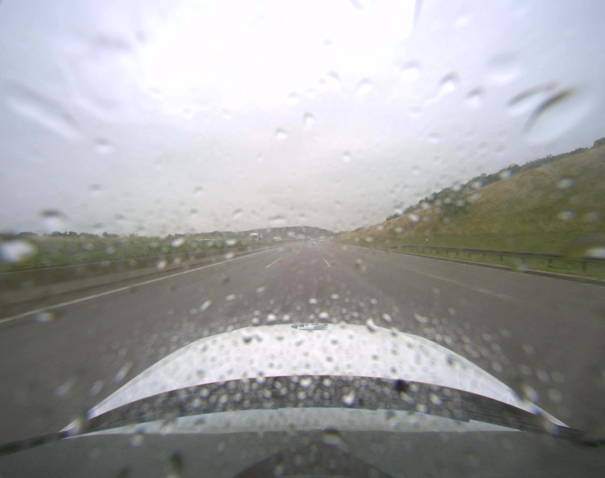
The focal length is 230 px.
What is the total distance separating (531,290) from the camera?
250 inches

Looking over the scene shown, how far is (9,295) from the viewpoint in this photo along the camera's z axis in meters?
5.52

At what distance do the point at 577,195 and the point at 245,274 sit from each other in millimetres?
22351

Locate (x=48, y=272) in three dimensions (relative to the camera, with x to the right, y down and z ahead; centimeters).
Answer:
(-739, 99, 649)

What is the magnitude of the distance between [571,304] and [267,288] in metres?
7.38

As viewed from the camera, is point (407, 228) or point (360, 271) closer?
point (360, 271)

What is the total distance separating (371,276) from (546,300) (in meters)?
4.82

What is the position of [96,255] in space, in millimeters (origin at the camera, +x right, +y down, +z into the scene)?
(-7963, 661, 8571)

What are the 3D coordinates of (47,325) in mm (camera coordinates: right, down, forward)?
(-4827, 1607, 4207)

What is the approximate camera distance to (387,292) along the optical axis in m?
6.36

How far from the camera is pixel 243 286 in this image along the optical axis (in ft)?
24.2

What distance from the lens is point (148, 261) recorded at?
1051 cm

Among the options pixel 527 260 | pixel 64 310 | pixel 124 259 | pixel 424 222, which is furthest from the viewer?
pixel 424 222

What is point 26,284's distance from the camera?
5.93 meters

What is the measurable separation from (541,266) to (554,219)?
720 cm

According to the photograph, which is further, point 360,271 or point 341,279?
point 360,271

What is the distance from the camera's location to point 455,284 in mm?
7367

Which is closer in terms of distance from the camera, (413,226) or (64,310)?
(64,310)

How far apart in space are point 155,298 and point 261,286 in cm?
290

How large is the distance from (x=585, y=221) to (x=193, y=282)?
2079 cm

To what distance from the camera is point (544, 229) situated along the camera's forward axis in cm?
1480

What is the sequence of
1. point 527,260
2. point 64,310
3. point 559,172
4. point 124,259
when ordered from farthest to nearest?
point 559,172 > point 527,260 > point 124,259 > point 64,310

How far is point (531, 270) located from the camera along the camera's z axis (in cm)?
994
